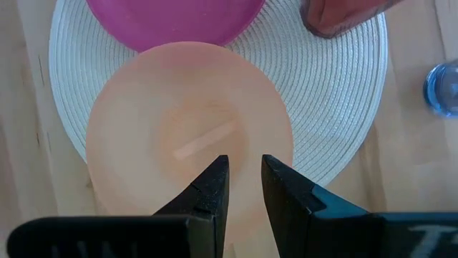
forward distance from fingertips along the gripper's pointing direction to the bowl at 190,143:
5 inches
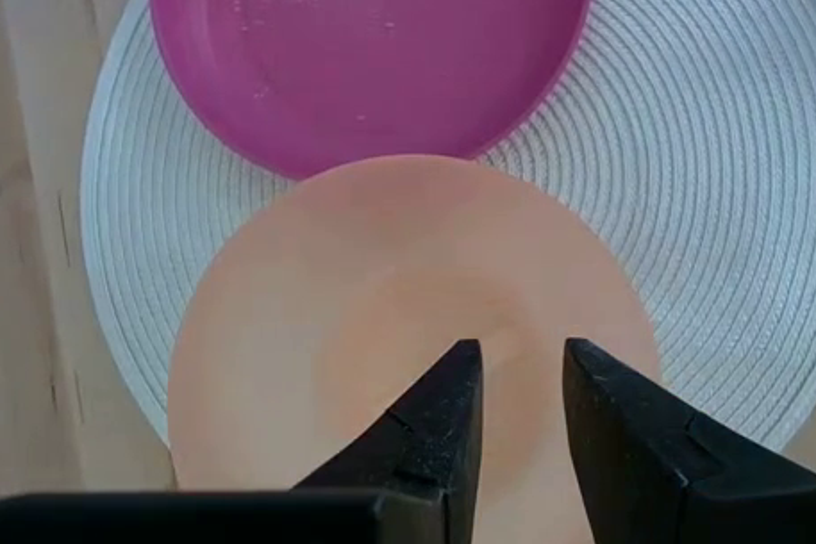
forward distance from fingertips along the gripper's pointing direction to the peach-orange plastic bowl at 415,339:
5 inches
